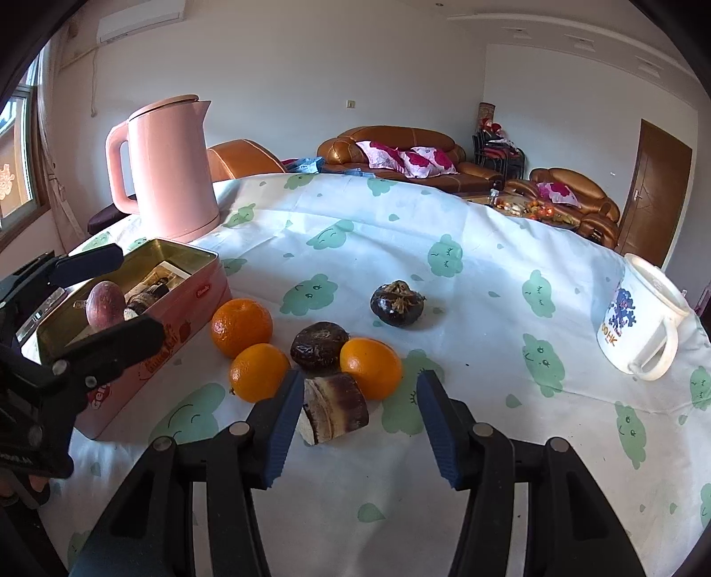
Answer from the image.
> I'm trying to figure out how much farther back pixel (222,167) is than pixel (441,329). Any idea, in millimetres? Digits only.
898
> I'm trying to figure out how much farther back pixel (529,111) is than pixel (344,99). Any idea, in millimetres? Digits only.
407
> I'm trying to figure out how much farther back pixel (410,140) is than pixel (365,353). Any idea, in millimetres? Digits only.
2470
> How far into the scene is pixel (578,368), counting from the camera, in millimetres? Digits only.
184
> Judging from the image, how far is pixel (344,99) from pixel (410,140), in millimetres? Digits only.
878
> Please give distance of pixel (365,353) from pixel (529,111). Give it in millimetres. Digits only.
4584
